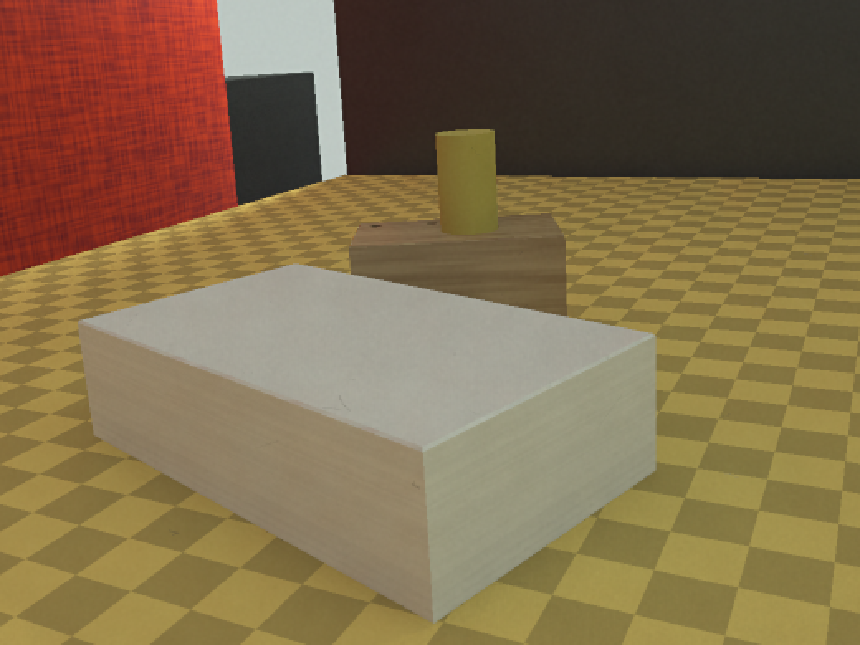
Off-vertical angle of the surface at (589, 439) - 0°
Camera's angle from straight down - 73°
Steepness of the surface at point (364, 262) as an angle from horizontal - 90°
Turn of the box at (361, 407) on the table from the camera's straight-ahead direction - 46°
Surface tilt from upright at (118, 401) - 0°
